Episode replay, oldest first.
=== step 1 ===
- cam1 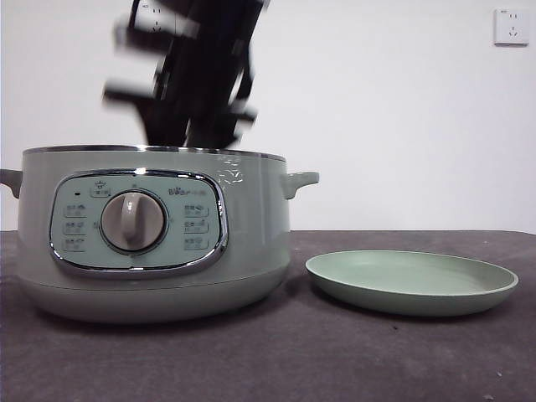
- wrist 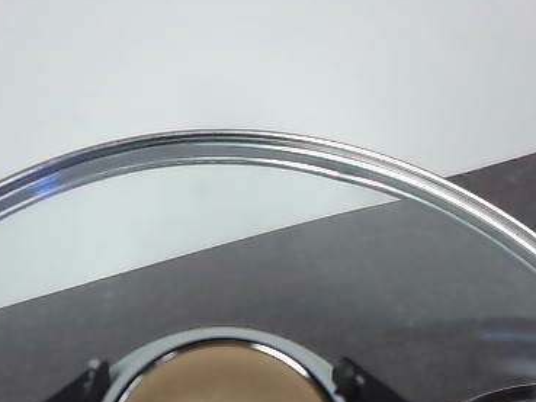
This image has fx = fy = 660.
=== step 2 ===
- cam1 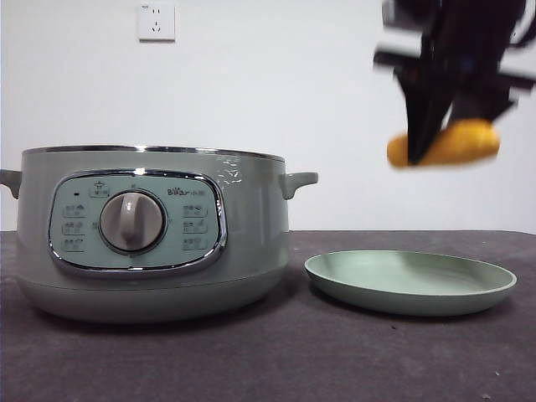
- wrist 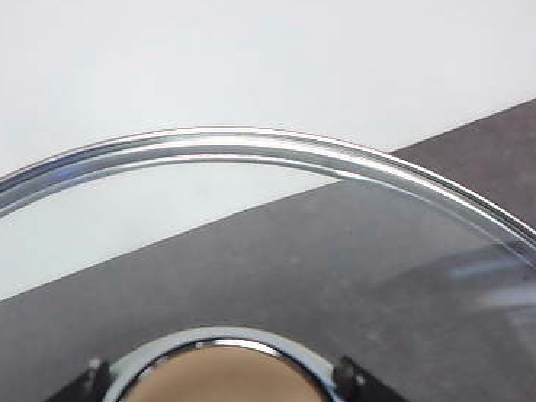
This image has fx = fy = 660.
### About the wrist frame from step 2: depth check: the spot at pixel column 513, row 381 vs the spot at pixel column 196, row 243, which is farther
the spot at pixel column 196, row 243

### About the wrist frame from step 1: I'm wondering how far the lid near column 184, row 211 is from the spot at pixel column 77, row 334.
around 8.1in

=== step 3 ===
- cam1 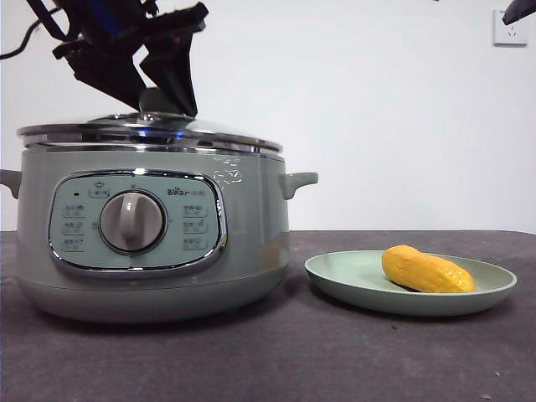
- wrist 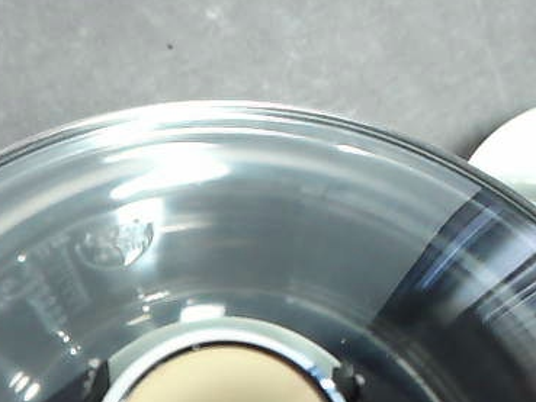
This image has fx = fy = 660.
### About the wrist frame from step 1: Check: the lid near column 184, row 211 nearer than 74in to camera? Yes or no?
yes

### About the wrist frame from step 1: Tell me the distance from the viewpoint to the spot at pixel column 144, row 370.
around 4.1in

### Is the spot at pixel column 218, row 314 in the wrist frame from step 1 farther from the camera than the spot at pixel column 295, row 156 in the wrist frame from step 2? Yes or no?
yes

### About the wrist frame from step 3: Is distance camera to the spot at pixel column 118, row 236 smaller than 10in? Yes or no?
yes

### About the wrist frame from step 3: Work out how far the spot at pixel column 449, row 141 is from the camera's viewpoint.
around 15.6in

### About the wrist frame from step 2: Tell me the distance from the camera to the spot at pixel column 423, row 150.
around 37.4in

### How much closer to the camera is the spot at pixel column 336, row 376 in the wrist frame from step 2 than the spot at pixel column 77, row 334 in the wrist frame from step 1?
26.7in

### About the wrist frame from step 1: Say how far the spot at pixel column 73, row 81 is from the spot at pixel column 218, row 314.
around 12.4in

